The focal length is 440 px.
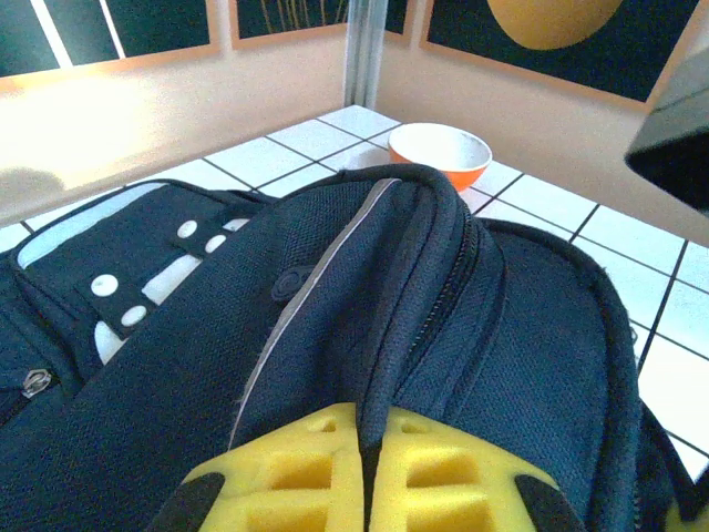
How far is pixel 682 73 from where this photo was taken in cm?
8.4

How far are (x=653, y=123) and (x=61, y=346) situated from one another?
0.299 meters

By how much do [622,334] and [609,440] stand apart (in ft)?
0.097

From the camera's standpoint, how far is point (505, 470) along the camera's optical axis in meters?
0.065

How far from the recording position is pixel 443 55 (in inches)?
25.32

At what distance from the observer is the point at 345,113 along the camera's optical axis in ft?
2.236

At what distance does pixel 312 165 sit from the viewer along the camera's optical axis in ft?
1.783

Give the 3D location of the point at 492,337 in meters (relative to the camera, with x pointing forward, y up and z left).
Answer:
(0.109, -0.017, -0.035)

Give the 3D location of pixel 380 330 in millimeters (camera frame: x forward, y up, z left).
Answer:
(89, -13, -6)

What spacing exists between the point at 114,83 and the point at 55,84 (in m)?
0.056

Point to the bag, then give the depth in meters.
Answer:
(334, 334), 0.117 meters

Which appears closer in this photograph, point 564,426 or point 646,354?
point 564,426

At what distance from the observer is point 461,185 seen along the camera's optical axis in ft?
1.563

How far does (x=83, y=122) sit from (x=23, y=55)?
2.89 inches

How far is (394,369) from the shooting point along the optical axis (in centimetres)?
8.4

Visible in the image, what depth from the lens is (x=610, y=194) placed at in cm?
57.3

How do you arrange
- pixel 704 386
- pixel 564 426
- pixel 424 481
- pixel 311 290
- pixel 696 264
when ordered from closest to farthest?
pixel 424 481 < pixel 564 426 < pixel 311 290 < pixel 704 386 < pixel 696 264

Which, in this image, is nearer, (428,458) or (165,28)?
(428,458)
